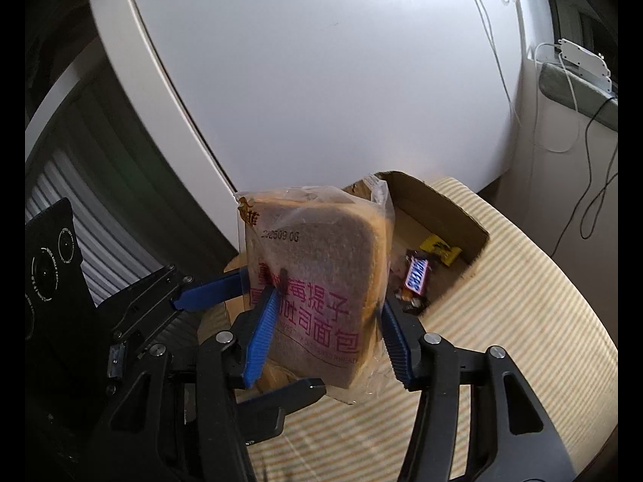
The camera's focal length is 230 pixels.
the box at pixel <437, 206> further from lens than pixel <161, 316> Yep
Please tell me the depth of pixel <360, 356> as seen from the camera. About 9.7 cm
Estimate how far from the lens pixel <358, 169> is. About 28.8 cm
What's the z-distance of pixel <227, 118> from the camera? About 18.6 cm
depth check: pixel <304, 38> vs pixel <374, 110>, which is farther Pixel <374, 110>
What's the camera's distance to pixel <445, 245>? About 24.5 cm
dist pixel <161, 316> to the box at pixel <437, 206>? About 27.8 cm
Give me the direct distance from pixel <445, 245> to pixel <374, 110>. About 17.9 cm
